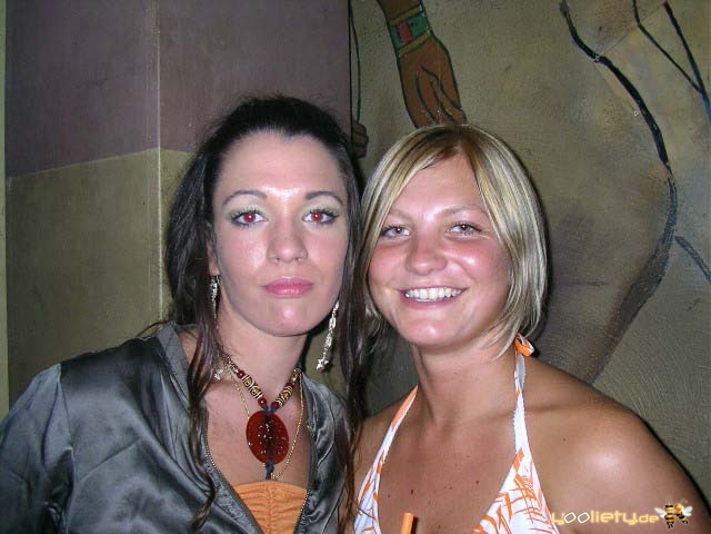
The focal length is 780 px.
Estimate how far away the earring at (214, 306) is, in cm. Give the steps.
Edge pixels: (214, 276), (219, 380)
Real size ≈ 10.3 cm
Apparent size = sqrt((219 - 214)^2 + (380 - 276)^2) = 104 px
Distance from the camera = focal length * real size / apparent size = 780 * 10.3 / 104 = 77.3 cm
